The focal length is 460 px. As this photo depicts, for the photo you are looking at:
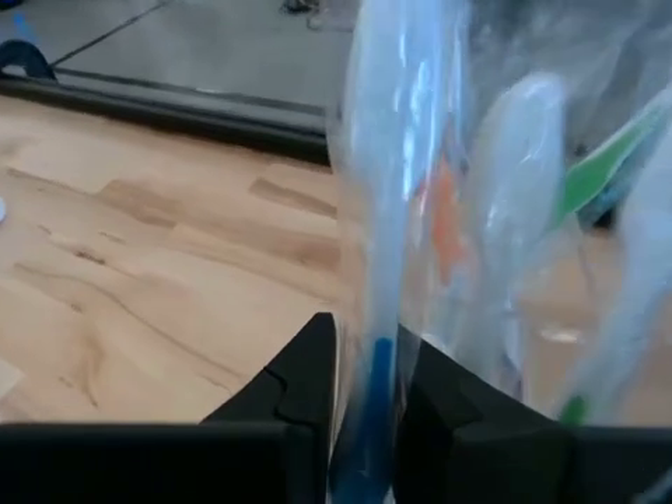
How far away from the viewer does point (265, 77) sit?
8.273ft

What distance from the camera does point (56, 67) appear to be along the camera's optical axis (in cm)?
295.1

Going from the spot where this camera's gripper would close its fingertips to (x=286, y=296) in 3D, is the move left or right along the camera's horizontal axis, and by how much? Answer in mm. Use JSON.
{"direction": "left", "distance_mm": 33}

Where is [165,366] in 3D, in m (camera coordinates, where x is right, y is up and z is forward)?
(-0.090, -0.061, 0.236)

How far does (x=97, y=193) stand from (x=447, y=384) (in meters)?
0.355

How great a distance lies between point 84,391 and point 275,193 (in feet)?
0.581

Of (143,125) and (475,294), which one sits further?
(143,125)

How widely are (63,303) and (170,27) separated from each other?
358.6 centimetres

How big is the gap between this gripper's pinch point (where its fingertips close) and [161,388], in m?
0.158

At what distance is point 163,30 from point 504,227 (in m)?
3.723

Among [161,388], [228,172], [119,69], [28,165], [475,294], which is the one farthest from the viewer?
[119,69]

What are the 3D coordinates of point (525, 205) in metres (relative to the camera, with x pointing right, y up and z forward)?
(0.057, 0.014, 0.141)

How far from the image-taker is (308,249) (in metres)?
0.288

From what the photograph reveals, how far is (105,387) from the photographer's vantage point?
0.229 metres

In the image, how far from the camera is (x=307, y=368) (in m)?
0.075

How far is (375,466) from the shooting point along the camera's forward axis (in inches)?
2.92

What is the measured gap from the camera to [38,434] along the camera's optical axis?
3.3 centimetres

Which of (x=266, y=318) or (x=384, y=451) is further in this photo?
(x=266, y=318)

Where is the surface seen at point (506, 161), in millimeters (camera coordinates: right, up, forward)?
(49, 26, 136)

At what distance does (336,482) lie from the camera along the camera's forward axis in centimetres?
7.3

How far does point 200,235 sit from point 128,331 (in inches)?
3.21

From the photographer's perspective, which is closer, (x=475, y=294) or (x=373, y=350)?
(x=373, y=350)

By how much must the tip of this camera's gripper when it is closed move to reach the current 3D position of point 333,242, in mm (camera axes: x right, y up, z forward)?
(-5, 25, 182)

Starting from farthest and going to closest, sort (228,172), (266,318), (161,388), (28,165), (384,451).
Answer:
(28,165), (228,172), (266,318), (161,388), (384,451)

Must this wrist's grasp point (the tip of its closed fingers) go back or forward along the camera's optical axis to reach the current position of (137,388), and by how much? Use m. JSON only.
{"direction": "forward", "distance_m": 0.118}

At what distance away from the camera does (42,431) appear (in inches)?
1.32

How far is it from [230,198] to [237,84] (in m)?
2.390
